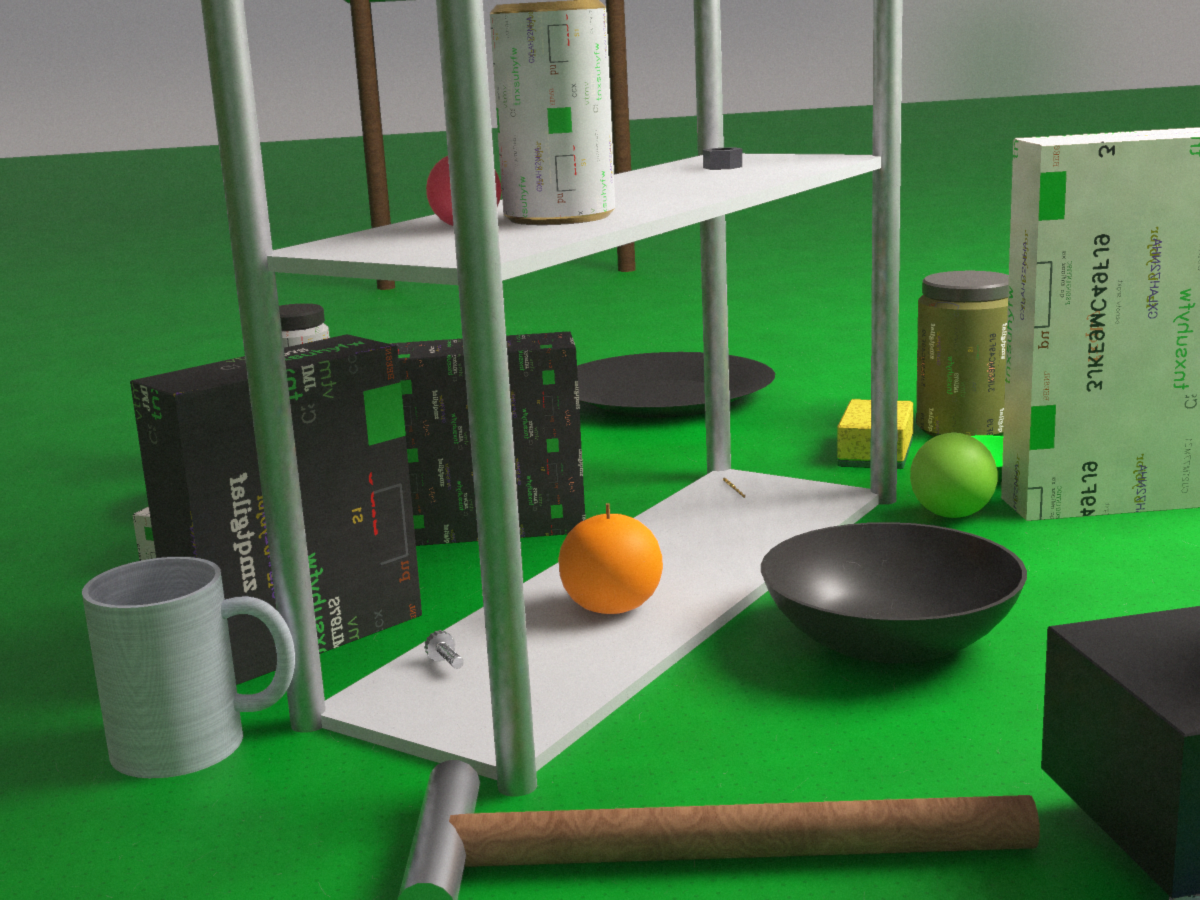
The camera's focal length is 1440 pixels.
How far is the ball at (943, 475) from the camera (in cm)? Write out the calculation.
True size ≈ 6.5 cm
Opposite edges: (910, 475), (997, 475)
Size in the image = 997 - 910 = 87 px
Distance from the camera = focal length * true size / size in the image = 1440 * 6.5 / 87 = 107.6 cm
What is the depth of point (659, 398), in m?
1.506
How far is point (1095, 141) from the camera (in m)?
1.036
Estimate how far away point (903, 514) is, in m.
1.144
